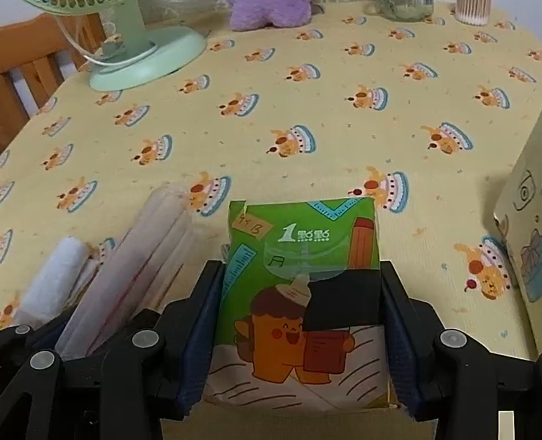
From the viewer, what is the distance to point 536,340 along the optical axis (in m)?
0.123

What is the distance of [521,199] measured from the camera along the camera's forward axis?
0.453ft

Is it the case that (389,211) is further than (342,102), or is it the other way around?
(342,102)

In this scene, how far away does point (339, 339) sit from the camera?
0.092 meters

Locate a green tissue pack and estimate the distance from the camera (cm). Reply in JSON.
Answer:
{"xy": [302, 286], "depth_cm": 10.2}

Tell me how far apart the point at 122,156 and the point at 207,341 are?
24.1 cm

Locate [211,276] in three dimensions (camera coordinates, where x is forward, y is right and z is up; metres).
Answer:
(0.108, -0.018, -0.018)

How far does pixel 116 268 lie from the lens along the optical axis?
0.455 ft

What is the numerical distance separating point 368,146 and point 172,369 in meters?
0.213

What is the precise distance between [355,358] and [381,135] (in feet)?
0.660

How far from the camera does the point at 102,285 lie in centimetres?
13.4

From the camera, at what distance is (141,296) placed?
0.482ft

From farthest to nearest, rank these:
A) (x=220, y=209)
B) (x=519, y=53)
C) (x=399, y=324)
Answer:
(x=519, y=53) > (x=220, y=209) > (x=399, y=324)

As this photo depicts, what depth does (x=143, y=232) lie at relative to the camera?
0.150 meters

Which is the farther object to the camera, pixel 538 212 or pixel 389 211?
pixel 389 211

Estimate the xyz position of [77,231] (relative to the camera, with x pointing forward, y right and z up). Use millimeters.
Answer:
(234, -140, -12)

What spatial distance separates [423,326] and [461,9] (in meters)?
0.514

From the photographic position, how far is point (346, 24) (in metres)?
0.430
